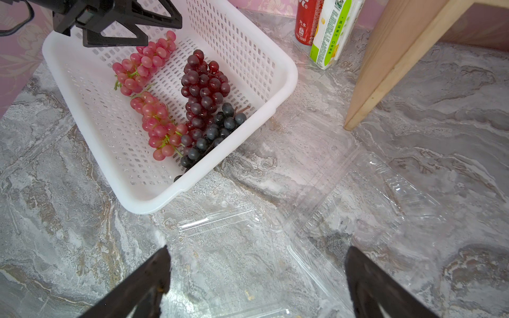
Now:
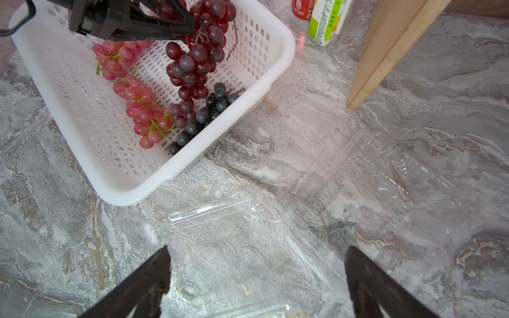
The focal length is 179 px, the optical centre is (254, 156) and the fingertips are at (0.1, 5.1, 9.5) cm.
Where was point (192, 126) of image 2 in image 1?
[202, 141]
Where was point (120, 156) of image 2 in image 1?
[138, 167]
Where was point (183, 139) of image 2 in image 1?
[194, 153]
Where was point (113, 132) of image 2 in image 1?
[130, 144]
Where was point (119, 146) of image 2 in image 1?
[136, 158]
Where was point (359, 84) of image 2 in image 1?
[355, 108]
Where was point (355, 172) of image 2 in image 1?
[352, 187]
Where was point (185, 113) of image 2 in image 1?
[196, 129]
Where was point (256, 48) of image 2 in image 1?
[262, 72]
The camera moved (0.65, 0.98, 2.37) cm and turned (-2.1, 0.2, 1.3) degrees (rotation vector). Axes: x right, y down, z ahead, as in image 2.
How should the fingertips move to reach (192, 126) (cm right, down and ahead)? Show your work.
In image 1: (202, 141)
Lens distortion: small, but non-square pixels can throw off triangulation
Depth: about 25.6 cm
Right of the camera: about -8.9 cm
Down from the camera: about -4.0 cm
From the fingertips = (right, down, depth) - fingertips = (-8.9, -4.0, 25.6) - (0.1, 5.1, 9.5) = (-9.0, -9.1, 16.1) cm
Is that point where the fingertips would close? no
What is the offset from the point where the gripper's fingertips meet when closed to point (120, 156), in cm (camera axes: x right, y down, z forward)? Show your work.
In image 1: (138, 167)
Lens distortion: small
Without the rotation = (138, 167) rotated by (2.1, -0.2, -1.3) degrees = (138, 163)
Disparity in x = 138 - 120 = 18 px
Pixels from centre = 138 - 254 = -116 px
Depth = (focal length * move right - pixels from centre * move ahead) / disparity = (179 * 0.65 - (-116) * 2.37) / 18 = (116.35 - (-274.92)) / 18 = 391.27 / 18 = 21.7 cm
Right of the camera = (x - centre x) * depth / focal length = (120 - 254) * 21.7 / 179 = -16.2 cm
Down from the camera = (y - centre y) * depth / focal length = (156 - 156) * 21.7 / 179 = 0.0 cm
From the fingertips = (right, down, depth) - fingertips = (-16.2, 0.0, 21.7) - (0.1, 5.1, 9.5) = (-16.3, -5.1, 12.2) cm
Is that point where the fingertips would close? no
